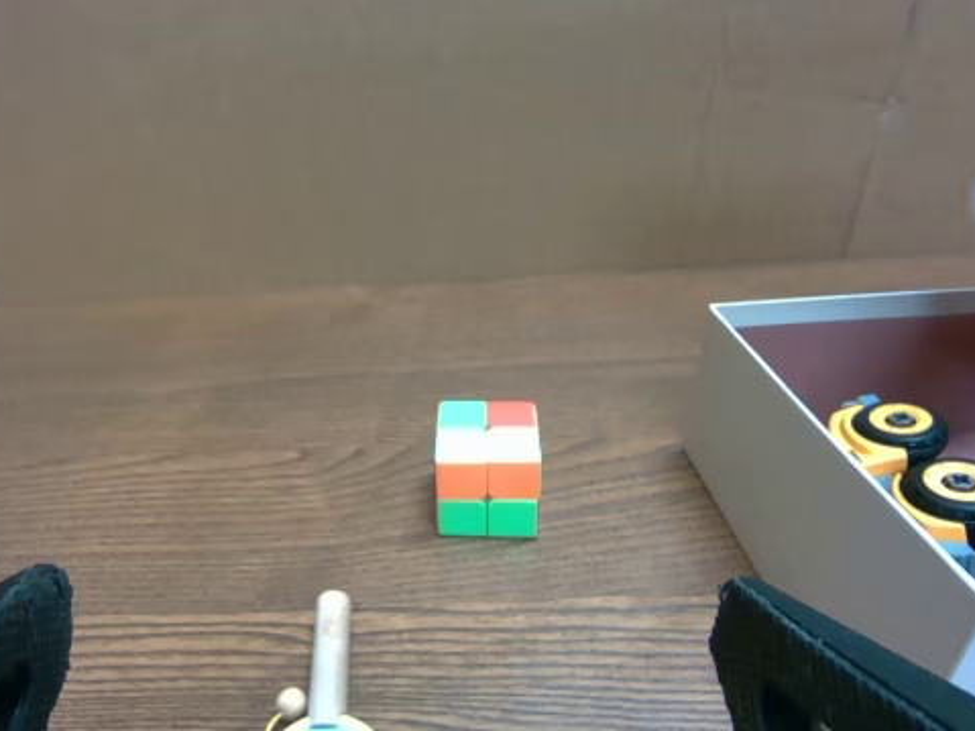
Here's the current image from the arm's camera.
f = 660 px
What does the colour cube measure across? Roughly is fine.
around 5 centimetres
distance from camera to the colour cube? Roughly is fine.
around 32 centimetres
